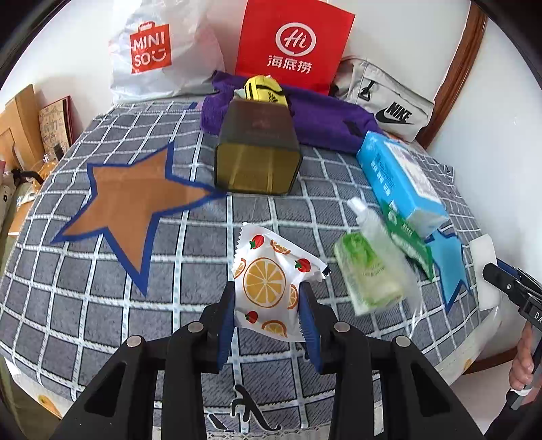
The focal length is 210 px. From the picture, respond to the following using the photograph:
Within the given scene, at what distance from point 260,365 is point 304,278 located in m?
0.075

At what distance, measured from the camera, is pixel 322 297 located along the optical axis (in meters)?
0.169

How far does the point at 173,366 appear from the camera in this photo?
0.171ft

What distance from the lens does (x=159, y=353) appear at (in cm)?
6.3

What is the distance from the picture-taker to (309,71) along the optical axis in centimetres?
35.6

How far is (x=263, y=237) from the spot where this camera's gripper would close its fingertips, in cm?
3.3

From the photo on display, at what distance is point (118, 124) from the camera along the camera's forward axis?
0.817 feet

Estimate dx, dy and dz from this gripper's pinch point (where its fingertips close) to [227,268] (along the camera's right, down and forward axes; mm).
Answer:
(-33, -8, 35)

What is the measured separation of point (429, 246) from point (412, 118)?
1.451 feet

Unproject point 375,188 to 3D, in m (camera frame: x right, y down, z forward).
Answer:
(0.155, -0.068, 0.266)

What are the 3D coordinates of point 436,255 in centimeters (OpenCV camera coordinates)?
(24.6, 3.0, 22.9)

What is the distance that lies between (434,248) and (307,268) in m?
0.252

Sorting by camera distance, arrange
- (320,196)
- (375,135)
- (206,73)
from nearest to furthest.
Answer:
(320,196) < (375,135) < (206,73)

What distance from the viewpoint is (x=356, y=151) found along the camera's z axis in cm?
30.5

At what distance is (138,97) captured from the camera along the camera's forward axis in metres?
0.300

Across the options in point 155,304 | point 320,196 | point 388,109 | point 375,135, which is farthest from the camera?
point 388,109

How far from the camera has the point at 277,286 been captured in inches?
4.62

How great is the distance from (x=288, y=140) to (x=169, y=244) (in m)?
0.143

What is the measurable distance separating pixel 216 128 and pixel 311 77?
0.293 m

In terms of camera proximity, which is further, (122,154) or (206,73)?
(206,73)

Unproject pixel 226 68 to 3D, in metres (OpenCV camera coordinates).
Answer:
(-0.095, -0.387, 0.362)

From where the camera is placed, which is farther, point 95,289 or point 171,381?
point 95,289

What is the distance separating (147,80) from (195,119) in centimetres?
15.9

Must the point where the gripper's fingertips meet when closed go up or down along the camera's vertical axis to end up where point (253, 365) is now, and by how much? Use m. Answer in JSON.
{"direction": "down", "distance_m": 0.058}

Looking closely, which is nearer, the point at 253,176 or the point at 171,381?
the point at 171,381

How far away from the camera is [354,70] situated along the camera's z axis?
0.359 metres

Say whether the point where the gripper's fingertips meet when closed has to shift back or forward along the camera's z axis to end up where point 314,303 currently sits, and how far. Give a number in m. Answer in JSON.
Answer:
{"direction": "back", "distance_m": 0.037}
